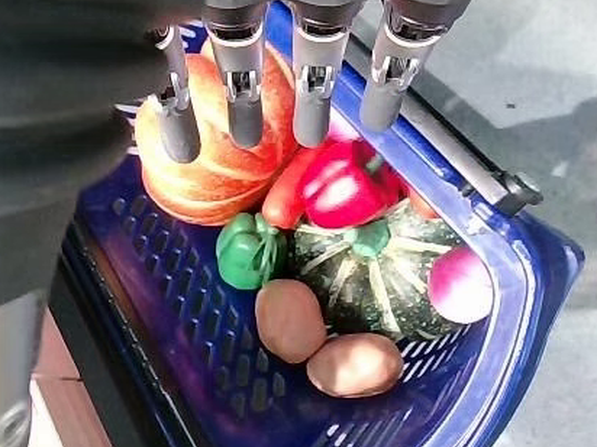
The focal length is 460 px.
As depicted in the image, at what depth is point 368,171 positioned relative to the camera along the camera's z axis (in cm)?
39.4

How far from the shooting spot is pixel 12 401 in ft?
0.202

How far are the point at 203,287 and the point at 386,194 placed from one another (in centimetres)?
21.0

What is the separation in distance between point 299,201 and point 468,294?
0.170 meters

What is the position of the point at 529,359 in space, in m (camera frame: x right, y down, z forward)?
(0.111, 0.066, 0.226)

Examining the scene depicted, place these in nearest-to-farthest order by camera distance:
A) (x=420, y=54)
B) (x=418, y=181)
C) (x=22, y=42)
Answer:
(x=22, y=42) < (x=420, y=54) < (x=418, y=181)

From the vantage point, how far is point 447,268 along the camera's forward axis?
37.5 centimetres

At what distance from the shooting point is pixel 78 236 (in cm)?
41.6

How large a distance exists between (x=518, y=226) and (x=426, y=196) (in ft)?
0.142

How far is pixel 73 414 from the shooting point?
301 millimetres

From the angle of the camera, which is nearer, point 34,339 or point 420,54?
point 34,339

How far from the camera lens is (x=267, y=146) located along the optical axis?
1.369ft

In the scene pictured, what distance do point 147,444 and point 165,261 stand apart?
190 millimetres

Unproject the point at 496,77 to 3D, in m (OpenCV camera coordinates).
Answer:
(0.242, -0.179, 0.591)

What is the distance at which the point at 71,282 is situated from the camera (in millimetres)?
381

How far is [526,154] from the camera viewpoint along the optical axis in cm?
57.8

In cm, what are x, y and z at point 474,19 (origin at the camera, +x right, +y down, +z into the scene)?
(21.8, -25.4, 60.1)

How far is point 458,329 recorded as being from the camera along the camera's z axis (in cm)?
43.6

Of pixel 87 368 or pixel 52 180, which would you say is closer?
pixel 52 180

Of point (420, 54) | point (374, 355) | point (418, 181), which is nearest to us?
point (420, 54)

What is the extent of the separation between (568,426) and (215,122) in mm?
551

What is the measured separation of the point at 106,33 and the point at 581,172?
60.9cm

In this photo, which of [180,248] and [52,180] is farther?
[180,248]
